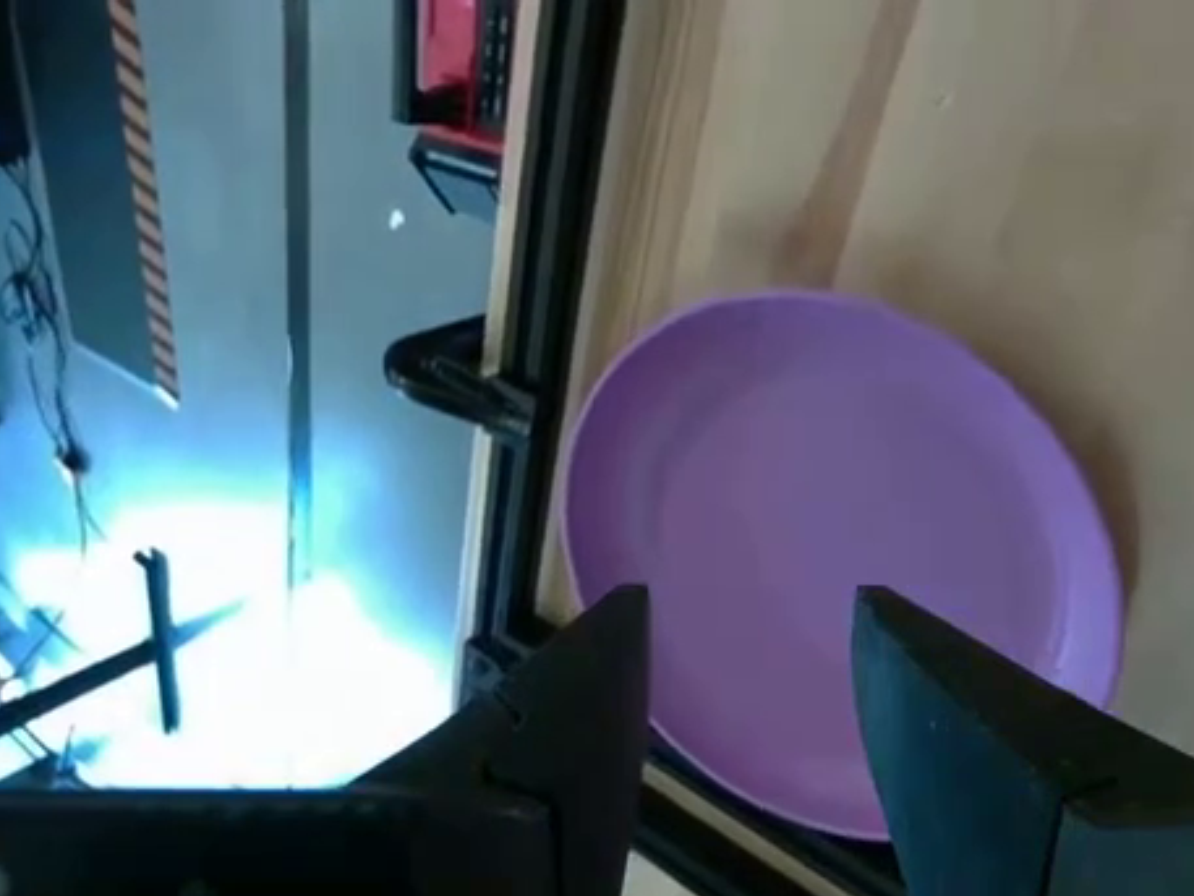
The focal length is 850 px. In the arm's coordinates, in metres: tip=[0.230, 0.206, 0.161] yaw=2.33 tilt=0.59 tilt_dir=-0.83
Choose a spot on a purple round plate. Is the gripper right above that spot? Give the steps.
Purple round plate: pixel (811, 455)
Where the gripper would land: (1055, 377)
Gap right in the image ≈ -0.073 m
Gap up in the image ≈ -0.035 m
Image right, in the arm's axes = (cos(yaw), sin(yaw)) = (cos(2.33), sin(2.33)) = (-0.688, 0.725)
Image up, in the arm's axes = (-sin(yaw), cos(yaw)) = (-0.725, -0.688)
Move = gap right * image right + gap up * image up = -0.073 * (-0.688, 0.725) + (-0.035) * (-0.725, -0.688) = (0.076, -0.029) m
New position = tip + move = (0.230, 0.206) + (0.076, -0.029) = (0.306, 0.177) m
Length of the move = sqrt(0.076^2 + (-0.029)^2) = 0.081 m
Lined up (within 0.02 m)? 0.081 >= 0.02, so no
